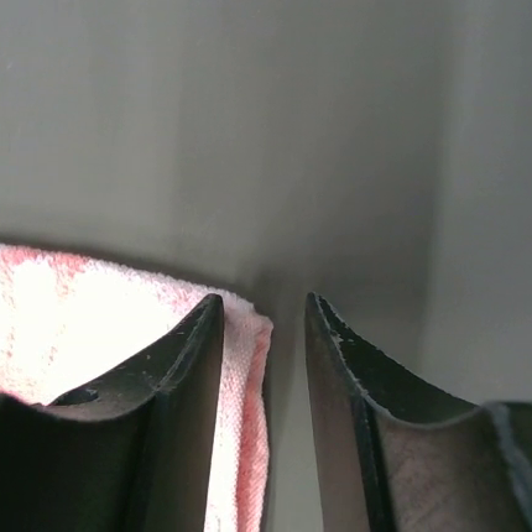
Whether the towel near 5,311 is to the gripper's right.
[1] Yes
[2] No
2
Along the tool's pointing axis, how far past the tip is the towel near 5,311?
1.6 centimetres
